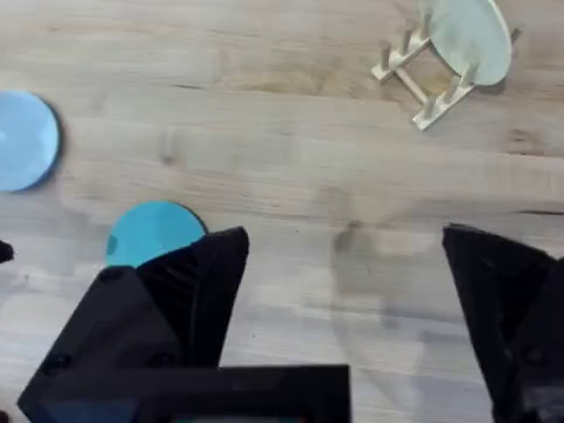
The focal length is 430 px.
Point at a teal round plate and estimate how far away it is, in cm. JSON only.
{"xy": [158, 227], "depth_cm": 46.7}
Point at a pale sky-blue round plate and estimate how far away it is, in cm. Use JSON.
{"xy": [12, 136], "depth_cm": 48.8}
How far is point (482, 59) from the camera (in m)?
0.39
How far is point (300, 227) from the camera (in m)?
0.46
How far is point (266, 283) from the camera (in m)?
0.46
